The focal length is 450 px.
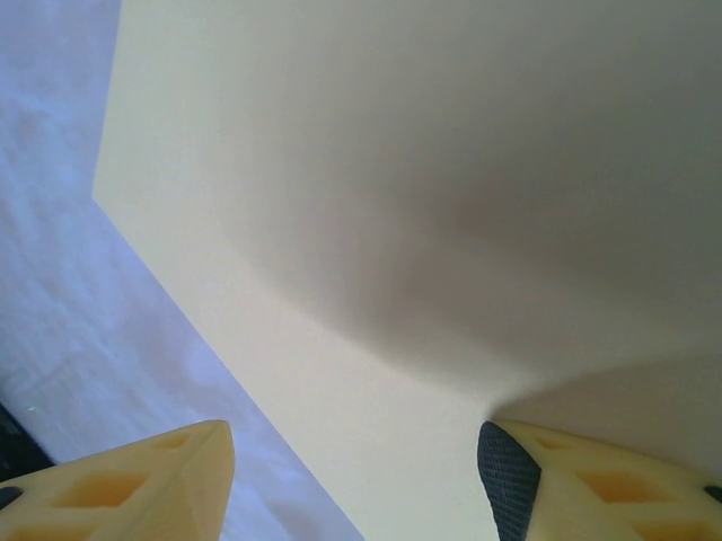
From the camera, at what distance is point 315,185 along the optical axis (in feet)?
0.317

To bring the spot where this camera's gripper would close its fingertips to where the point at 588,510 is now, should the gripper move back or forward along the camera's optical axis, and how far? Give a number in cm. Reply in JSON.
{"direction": "back", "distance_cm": 3.5}

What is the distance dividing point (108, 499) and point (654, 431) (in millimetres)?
91

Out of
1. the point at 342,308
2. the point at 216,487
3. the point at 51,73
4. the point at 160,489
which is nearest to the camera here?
the point at 160,489

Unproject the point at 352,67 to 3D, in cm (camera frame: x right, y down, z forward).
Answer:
(-0.2, -3.9, 8.2)

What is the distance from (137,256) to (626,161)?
0.482 feet

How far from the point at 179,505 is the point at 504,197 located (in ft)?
0.236

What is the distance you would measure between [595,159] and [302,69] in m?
0.057

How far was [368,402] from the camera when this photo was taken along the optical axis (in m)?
0.112

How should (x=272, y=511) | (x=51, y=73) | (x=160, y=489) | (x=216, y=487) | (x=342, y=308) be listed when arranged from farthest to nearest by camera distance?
(x=272, y=511)
(x=51, y=73)
(x=342, y=308)
(x=216, y=487)
(x=160, y=489)

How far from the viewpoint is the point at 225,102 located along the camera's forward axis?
0.339ft

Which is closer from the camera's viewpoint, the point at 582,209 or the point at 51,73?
the point at 582,209

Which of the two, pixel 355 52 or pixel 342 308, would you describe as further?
pixel 342 308

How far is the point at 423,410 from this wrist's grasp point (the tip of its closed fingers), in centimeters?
1.7

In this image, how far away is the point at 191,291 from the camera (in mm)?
140

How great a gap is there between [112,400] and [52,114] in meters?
0.137

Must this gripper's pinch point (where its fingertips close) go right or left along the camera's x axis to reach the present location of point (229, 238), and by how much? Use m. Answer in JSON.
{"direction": "left", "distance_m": 0.036}

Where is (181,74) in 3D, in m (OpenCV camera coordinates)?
(-0.044, -0.049, 0.108)

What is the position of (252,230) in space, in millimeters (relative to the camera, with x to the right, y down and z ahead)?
(-28, -11, 114)

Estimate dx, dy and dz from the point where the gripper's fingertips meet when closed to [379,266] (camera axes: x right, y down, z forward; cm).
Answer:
(0.3, -3.7, 0.1)

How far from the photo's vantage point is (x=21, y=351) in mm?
281

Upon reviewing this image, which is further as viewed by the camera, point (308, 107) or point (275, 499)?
point (275, 499)

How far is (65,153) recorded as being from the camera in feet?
0.511

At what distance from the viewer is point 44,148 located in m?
0.163

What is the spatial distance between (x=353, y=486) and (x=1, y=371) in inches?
13.42

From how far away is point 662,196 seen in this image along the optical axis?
0.062 meters

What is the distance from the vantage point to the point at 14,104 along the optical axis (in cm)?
16.5
